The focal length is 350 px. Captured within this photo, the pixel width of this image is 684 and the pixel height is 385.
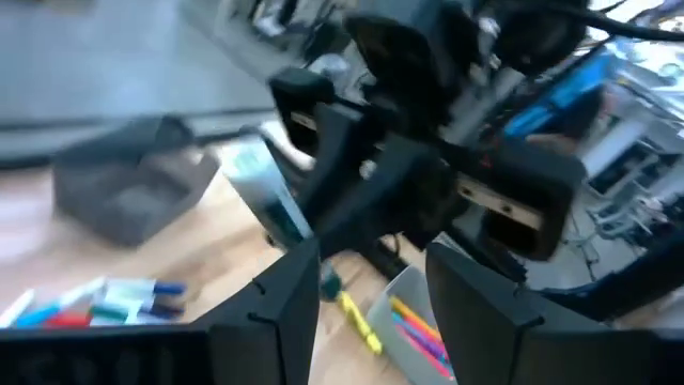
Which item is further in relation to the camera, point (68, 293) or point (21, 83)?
point (21, 83)

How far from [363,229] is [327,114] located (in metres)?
0.069

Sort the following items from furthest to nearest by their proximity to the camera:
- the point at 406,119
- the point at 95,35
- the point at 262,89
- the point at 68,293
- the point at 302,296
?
the point at 262,89 > the point at 95,35 > the point at 68,293 > the point at 406,119 > the point at 302,296

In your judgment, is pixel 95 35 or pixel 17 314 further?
pixel 95 35

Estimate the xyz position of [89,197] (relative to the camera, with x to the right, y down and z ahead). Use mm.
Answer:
(-317, 2, 425)

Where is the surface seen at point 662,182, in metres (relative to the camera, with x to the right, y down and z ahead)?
(3.597, -0.151, 3.883)

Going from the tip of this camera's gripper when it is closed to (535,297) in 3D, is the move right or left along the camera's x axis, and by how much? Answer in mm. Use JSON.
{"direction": "right", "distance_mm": 29}

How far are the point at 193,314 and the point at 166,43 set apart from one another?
3090 mm

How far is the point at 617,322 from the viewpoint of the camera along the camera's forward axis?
53.8cm

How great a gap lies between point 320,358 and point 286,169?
0.431 meters

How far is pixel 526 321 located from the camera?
0.199ft

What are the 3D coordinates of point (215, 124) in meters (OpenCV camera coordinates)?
(-0.890, -0.488, 2.371)

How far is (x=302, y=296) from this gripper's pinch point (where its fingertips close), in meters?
0.036

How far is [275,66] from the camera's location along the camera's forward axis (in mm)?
3783

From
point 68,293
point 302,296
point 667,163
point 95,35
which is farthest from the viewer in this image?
point 667,163

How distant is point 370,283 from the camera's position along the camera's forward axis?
67.1 centimetres

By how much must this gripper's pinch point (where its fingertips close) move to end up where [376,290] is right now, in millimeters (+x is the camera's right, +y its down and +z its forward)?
(51, 162, 555)

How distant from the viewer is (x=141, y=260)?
18.13 inches

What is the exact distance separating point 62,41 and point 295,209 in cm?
284.7

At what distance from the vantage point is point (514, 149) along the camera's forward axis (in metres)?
0.150

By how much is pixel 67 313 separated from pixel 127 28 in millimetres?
3116

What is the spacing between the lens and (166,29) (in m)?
3.062

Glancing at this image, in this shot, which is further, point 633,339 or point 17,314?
point 17,314

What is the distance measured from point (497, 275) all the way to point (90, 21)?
3330 millimetres

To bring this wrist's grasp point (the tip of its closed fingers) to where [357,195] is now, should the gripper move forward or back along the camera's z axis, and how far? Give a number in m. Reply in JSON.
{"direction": "forward", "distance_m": 0.058}

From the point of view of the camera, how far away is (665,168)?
3.888 metres

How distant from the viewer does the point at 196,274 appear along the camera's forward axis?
48.8 centimetres
